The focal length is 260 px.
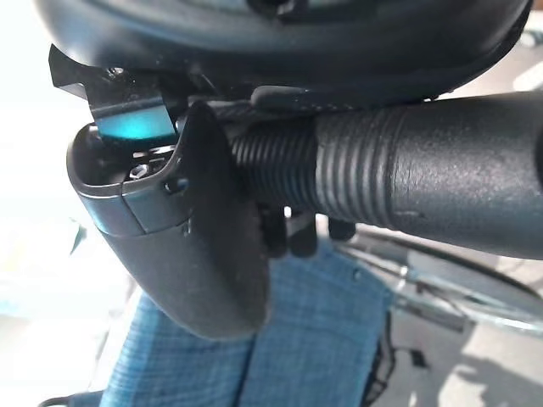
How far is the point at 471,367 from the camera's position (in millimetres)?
564

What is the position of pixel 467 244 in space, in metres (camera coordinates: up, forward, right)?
(-0.007, 0.050, 0.039)

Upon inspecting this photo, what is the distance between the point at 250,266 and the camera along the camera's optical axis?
2.89 inches

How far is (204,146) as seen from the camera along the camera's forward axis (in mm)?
55

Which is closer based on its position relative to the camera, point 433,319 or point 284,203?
point 284,203

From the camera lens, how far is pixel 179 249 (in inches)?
2.27

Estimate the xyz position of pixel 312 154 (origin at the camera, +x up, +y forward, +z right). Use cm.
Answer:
(1.4, 6.2, 1.1)

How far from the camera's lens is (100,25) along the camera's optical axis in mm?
36

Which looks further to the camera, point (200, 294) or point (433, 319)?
point (433, 319)

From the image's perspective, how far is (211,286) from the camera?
0.217 feet

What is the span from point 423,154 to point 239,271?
51 mm

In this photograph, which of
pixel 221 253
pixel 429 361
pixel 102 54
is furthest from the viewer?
pixel 429 361

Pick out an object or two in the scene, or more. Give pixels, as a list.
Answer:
- handle (400, 186)

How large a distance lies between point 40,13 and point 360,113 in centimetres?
6.1

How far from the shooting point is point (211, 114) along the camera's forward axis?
0.194ft

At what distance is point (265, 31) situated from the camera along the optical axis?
0.039 m

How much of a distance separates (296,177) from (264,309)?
4.3cm
